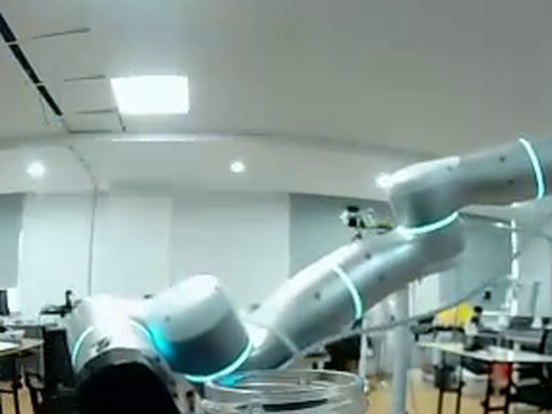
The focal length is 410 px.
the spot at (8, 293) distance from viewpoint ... 422.1 centimeters.
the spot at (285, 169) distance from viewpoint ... 419.7 centimeters.
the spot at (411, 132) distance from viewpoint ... 350.2 centimeters.
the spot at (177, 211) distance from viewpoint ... 456.3 centimeters.
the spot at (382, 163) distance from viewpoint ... 393.3 centimeters.
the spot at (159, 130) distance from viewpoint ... 355.9 centimeters.
